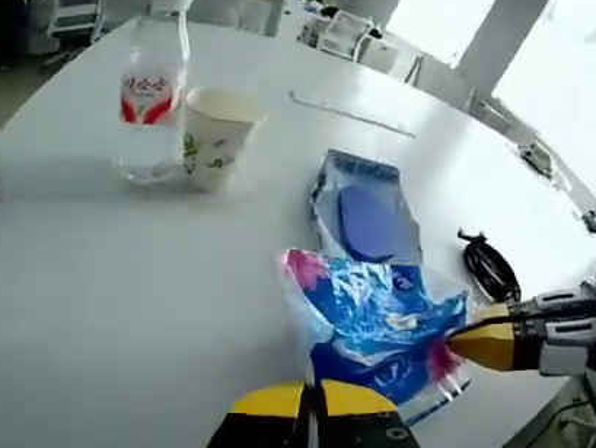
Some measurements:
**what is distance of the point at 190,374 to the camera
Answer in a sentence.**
I'd say 16.3 cm.

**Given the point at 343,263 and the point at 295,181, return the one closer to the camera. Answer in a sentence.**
It's the point at 343,263.

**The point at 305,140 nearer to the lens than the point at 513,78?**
Yep

